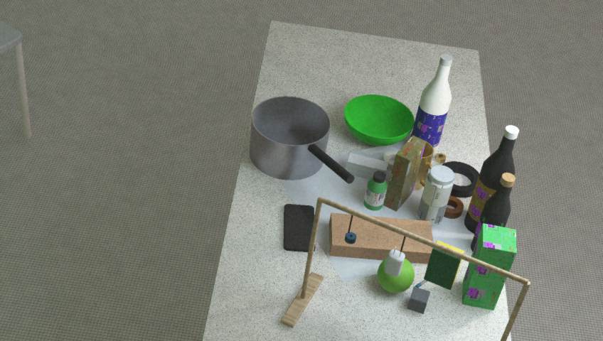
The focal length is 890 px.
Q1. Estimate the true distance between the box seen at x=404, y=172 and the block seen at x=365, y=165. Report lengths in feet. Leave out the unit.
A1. 0.5

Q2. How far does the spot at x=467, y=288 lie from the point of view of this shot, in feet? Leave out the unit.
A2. 6.4

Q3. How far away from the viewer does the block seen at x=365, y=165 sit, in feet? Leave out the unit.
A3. 7.4

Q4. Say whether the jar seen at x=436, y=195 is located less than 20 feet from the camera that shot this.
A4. yep

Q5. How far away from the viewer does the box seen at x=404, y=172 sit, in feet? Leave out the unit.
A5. 6.9

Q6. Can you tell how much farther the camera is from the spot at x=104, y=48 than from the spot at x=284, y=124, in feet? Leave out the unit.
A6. 5.1

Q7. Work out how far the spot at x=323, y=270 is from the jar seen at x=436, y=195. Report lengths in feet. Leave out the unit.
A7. 1.1

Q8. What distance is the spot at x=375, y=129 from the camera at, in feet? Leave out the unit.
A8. 7.9

